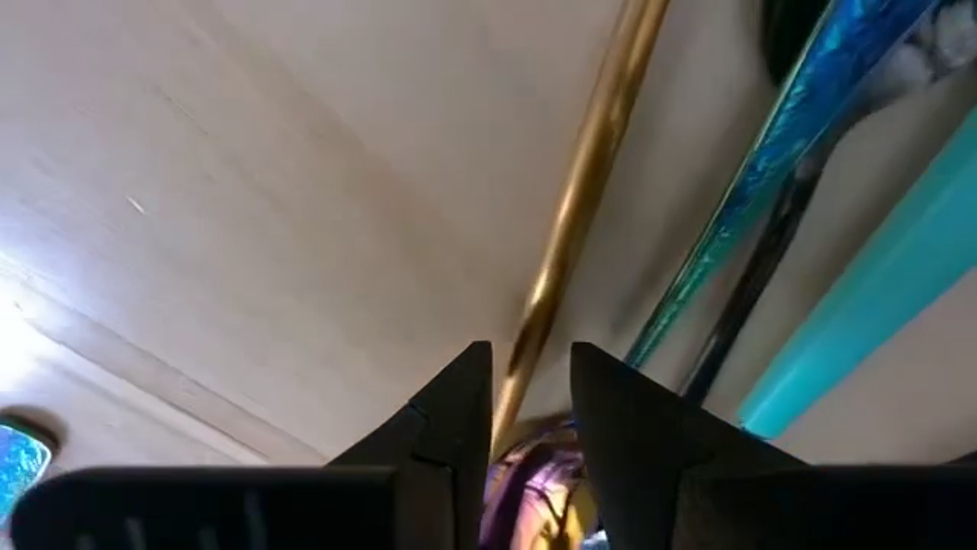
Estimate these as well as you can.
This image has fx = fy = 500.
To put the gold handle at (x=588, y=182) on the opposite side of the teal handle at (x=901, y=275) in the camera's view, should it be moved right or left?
right
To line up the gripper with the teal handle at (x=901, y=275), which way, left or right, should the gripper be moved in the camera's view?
right
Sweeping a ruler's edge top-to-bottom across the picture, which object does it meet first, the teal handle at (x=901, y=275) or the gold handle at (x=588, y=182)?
the gold handle
